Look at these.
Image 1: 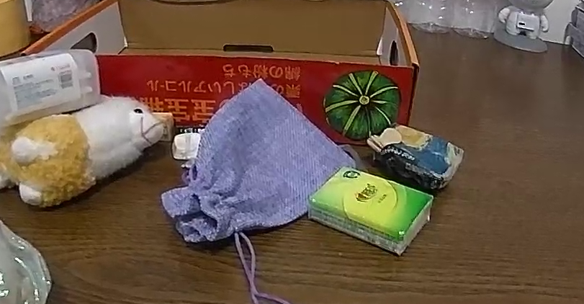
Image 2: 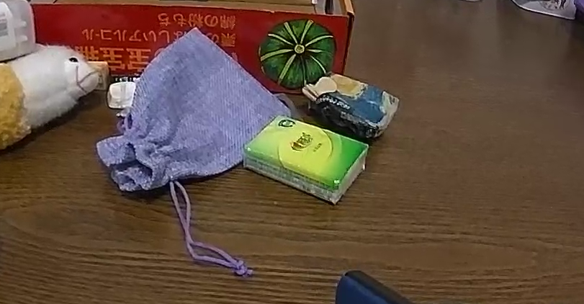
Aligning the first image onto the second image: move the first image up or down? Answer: up
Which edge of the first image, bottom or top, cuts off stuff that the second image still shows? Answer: bottom
